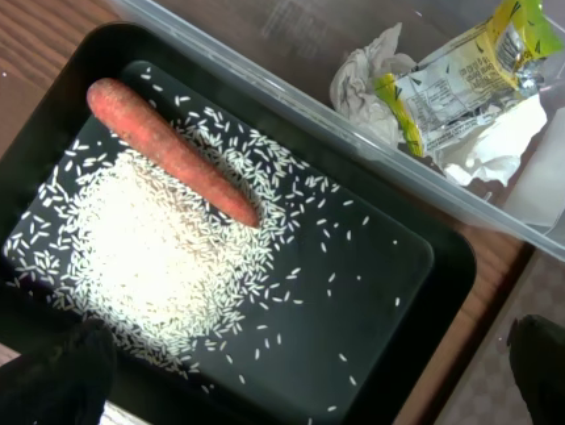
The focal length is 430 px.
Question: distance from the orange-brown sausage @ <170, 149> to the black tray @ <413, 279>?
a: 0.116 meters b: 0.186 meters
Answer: b

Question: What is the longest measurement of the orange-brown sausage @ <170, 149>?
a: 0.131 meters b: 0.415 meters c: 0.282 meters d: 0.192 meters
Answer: a

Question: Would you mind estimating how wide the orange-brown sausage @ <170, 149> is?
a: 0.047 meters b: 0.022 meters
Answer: b

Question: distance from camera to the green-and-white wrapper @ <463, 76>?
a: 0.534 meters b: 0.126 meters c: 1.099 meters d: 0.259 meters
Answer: d

